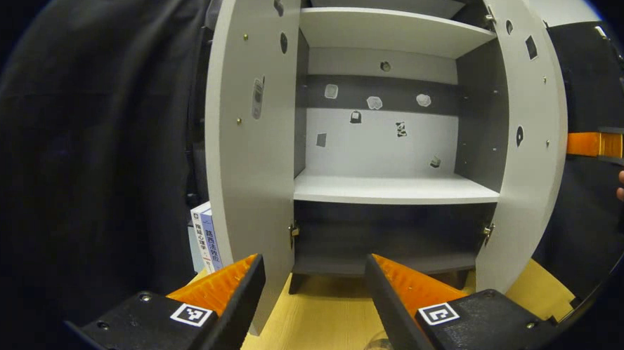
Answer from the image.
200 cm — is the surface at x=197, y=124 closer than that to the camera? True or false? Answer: True.
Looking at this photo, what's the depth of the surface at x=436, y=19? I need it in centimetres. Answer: 32.7 cm, roughly.
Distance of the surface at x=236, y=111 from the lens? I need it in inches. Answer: 7.2 in, roughly.
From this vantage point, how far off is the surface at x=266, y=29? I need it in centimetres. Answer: It's 21.4 cm away.
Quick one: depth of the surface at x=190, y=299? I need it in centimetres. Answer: 8.2 cm or so.
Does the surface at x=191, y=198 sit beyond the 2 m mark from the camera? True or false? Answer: False.
